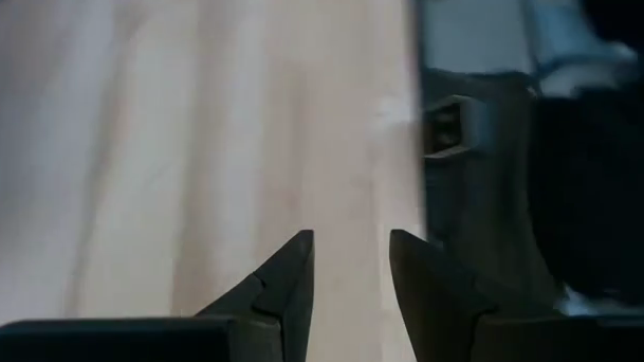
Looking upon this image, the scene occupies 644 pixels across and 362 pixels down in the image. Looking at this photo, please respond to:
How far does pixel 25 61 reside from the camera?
0.178 metres

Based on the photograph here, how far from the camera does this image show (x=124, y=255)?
0.180 m

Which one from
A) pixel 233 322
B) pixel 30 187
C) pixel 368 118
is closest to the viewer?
pixel 233 322

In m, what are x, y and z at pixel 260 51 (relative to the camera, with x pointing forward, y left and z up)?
(0.243, 0.044, 0.092)

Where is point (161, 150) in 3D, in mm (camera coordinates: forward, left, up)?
(200, 94, 18)

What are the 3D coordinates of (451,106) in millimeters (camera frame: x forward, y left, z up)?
(263, -99, 57)

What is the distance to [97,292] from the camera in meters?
0.172

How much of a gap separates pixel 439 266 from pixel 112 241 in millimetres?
171

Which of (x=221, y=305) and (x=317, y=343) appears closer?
(x=221, y=305)

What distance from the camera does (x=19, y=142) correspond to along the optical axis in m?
0.170

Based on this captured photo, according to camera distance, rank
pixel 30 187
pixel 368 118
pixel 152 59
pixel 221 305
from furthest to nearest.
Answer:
pixel 368 118, pixel 152 59, pixel 30 187, pixel 221 305

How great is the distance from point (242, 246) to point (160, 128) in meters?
0.086

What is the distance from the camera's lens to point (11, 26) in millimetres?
178

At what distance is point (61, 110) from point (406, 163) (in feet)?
0.766

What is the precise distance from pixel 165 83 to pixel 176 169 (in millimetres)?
55

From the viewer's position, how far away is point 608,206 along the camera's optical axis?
1.492ft

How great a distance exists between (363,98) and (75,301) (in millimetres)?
227

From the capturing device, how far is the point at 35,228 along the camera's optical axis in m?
0.166

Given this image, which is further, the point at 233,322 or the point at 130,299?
the point at 130,299

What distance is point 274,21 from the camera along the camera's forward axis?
0.253 meters

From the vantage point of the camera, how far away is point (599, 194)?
45.6 centimetres

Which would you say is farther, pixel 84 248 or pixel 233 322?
pixel 84 248

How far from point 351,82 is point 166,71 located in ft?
0.447
